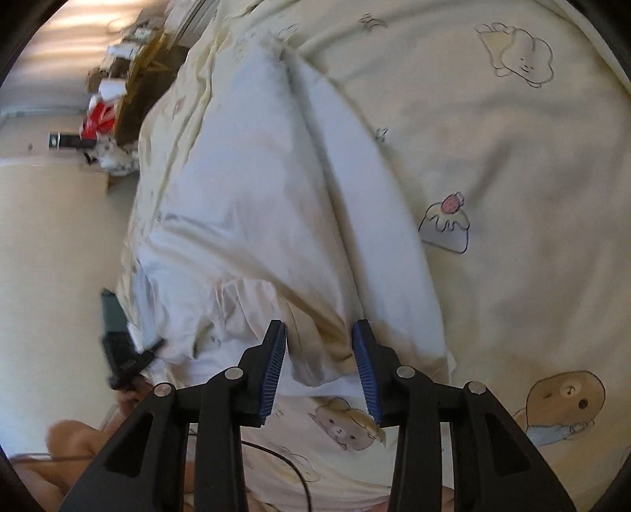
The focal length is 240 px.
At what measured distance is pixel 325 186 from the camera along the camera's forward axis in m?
0.150

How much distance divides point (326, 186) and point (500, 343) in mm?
137

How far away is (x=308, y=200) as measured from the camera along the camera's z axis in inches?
5.82

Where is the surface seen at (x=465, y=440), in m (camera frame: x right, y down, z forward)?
(0.047, 0.056, 0.050)

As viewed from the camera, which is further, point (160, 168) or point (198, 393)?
point (160, 168)

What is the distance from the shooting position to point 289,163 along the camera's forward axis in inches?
6.04

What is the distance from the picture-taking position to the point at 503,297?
0.294ft

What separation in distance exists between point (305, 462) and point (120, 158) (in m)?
1.196

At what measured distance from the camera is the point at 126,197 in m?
1.115

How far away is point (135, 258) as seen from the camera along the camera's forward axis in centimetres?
82.3

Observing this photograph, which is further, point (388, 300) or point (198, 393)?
point (388, 300)

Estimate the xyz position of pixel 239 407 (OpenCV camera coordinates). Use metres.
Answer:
(-0.025, 0.049, 0.068)

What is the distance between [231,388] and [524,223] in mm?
141

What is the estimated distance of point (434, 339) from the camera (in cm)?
11.0

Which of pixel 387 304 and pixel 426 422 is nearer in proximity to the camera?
pixel 426 422

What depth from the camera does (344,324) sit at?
0.135 metres

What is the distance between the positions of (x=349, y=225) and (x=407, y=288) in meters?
0.050

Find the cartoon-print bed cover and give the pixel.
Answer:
[512,177]
